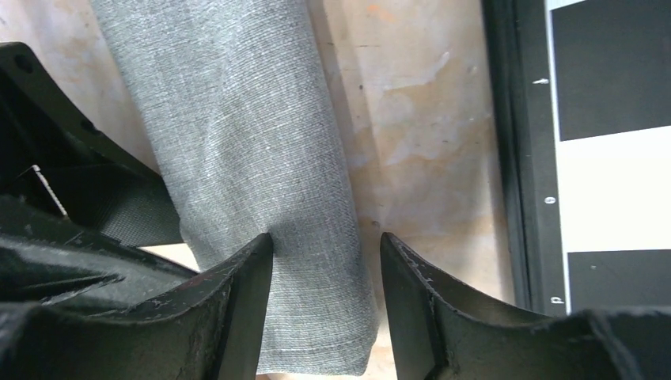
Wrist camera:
Question: How much more forward travel do the fingers need to be level with the grey cloth pouch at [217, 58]?
Answer: 0.04 m

Question: Exercise: find the lateral displacement from the fingertips to the grey cloth pouch.
Answer: Left: 0.04 m

